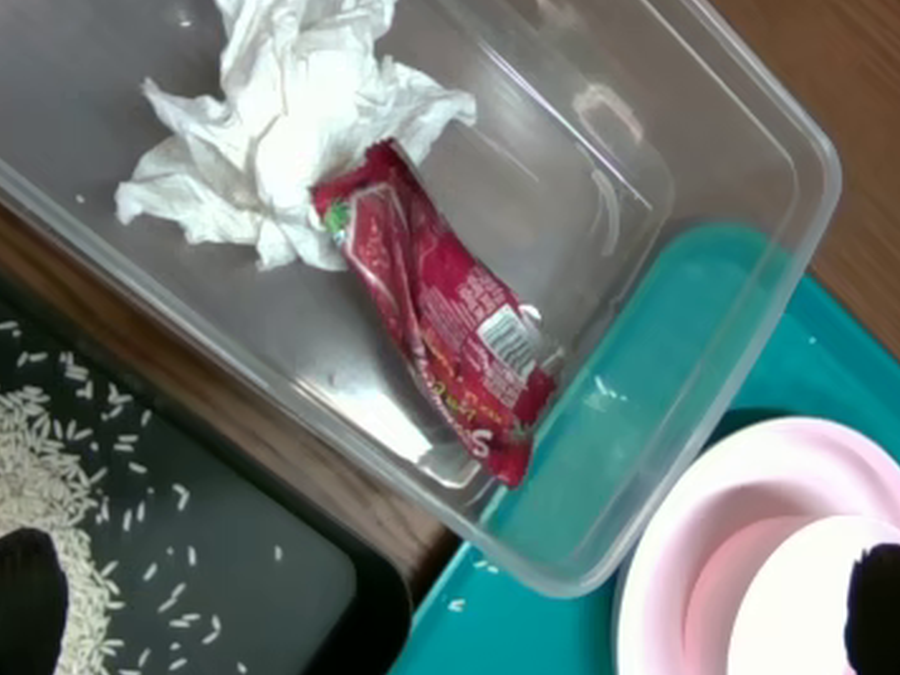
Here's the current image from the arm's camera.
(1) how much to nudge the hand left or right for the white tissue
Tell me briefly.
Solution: Probably 47 millimeters left.
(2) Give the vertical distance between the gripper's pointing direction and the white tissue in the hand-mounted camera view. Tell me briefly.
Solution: Shift 6 millimeters up to line up.
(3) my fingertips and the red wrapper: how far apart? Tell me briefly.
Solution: Around 224 millimeters to the red wrapper.
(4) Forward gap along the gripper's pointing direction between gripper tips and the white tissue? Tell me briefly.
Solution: Around 204 millimeters to go.
